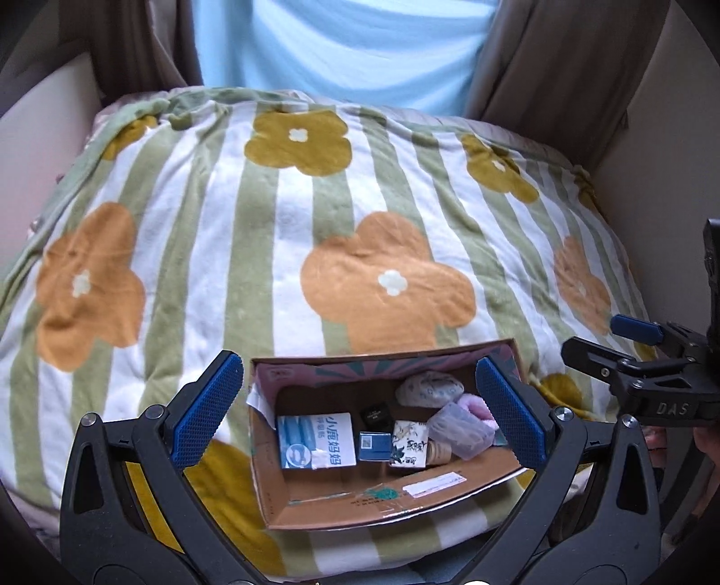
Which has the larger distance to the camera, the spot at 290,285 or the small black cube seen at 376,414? spot at 290,285
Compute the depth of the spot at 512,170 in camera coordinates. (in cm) 72
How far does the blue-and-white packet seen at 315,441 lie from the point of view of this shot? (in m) 0.27
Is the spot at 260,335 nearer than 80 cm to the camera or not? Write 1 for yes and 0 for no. 1
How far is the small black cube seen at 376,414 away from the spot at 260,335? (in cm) 18
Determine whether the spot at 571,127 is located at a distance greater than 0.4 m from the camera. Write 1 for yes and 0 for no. 1
